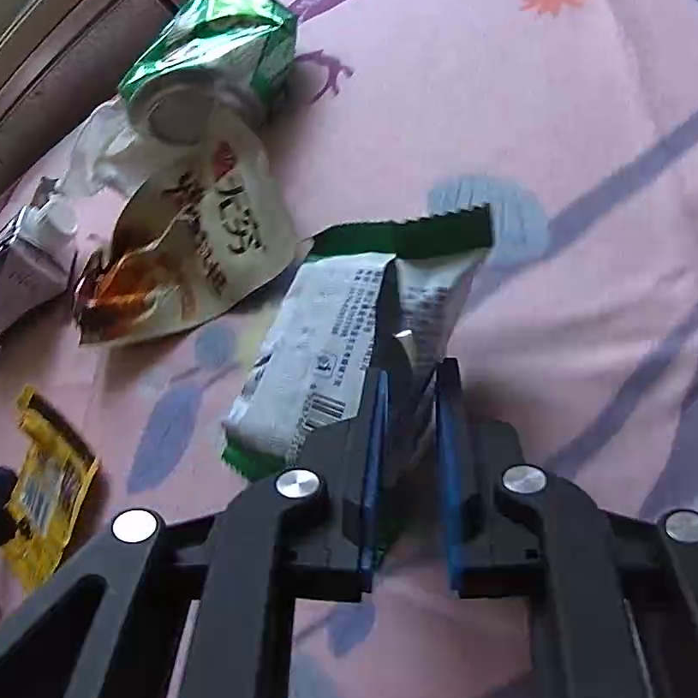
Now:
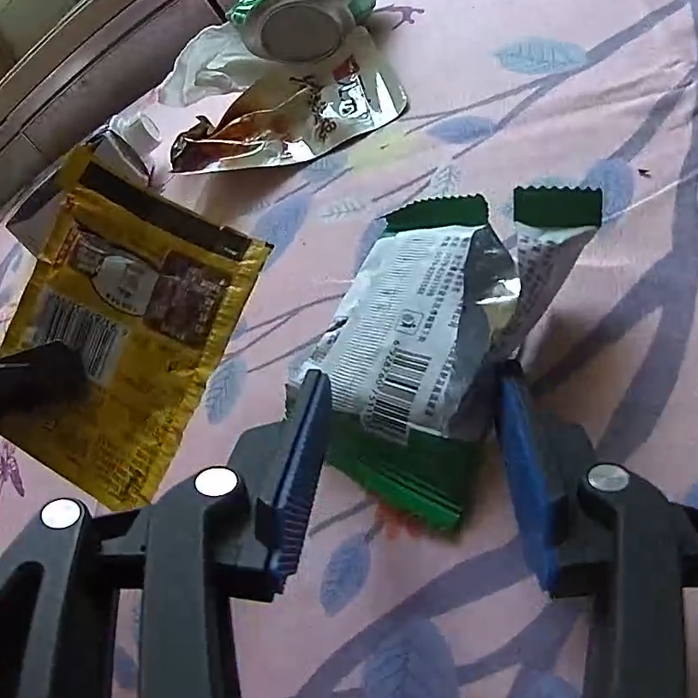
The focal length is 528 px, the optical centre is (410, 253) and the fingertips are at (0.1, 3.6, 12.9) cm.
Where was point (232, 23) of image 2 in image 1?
[122, 102]
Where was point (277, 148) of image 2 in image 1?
[170, 304]
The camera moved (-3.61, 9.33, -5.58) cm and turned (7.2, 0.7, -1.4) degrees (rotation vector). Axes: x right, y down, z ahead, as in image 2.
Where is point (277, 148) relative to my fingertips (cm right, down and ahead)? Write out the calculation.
Same point in image 1: (170, 304)
Lens distortion: large, but it has little effect on this depth
Corrected for the turn = (170, 304) rotated by (-7.2, -0.7, 1.4) degrees = (155, 366)
Shift in y = 366 - 148 = 218 px
Pixels from centre = 366 - 253 = 113 px
Depth = (focal length × move down - pixels from centre × move ahead) / shift = (528 × 9.33 - 113 × (-5.58)) / 218 = (4926.24 - (-630.54)) / 218 = 5556.78 / 218 = 25.5 cm
Right of the camera ≈ -6.6 cm
Down from the camera ≈ -5.3 cm
From the fingertips = (right, down, depth) - fingertips = (-6.6, -5.3, 25.5) - (0.1, 3.6, 12.9) = (-6.7, -8.9, 12.6) cm
Would closing now pinch that exact spot? no
